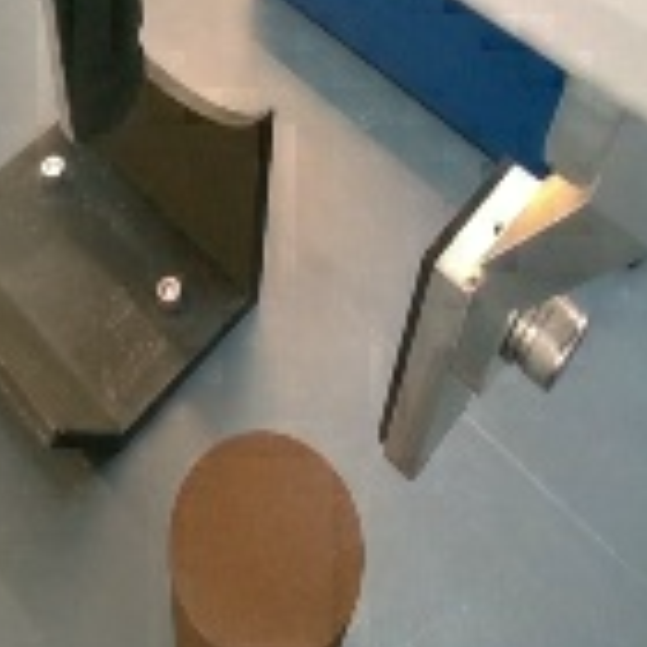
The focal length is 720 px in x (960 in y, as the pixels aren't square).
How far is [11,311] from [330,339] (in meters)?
0.129

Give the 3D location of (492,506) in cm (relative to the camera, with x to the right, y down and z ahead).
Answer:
(6.1, 5.1, 27.5)

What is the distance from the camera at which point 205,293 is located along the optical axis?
295 mm

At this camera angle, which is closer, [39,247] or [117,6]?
[117,6]

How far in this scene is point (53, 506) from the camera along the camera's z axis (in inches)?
9.78

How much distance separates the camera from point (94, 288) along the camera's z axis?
28.8cm

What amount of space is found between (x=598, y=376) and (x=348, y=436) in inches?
4.18

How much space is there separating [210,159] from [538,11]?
0.211 m

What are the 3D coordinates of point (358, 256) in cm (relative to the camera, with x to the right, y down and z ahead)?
(1.4, -2.2, 32.5)

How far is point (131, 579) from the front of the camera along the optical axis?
0.241 metres

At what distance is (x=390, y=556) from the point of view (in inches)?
10.21

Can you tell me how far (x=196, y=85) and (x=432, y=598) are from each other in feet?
0.725

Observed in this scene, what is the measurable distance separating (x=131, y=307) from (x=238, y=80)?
12.6 centimetres

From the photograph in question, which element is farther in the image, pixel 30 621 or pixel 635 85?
pixel 30 621

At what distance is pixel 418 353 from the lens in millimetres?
122

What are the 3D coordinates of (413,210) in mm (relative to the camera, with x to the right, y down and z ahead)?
(40, -38, 342)

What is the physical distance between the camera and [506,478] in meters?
0.282

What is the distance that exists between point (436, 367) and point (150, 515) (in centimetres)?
16.2

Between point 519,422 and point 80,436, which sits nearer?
point 80,436

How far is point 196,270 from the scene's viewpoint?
30.0 cm

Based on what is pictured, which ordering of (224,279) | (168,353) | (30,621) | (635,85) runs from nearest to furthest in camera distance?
(635,85), (30,621), (168,353), (224,279)

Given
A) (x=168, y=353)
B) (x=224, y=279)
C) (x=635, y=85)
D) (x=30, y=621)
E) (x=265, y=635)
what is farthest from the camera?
(x=224, y=279)

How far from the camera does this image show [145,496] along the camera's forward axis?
25.6 centimetres
